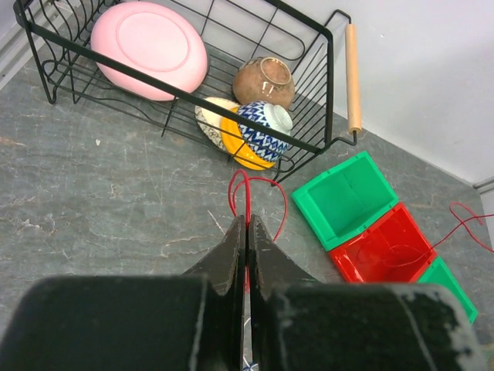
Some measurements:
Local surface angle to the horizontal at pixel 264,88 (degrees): 37
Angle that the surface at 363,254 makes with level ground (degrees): 1
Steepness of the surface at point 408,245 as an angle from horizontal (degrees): 90
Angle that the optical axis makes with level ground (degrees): 55
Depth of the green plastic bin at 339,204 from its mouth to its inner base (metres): 0.076
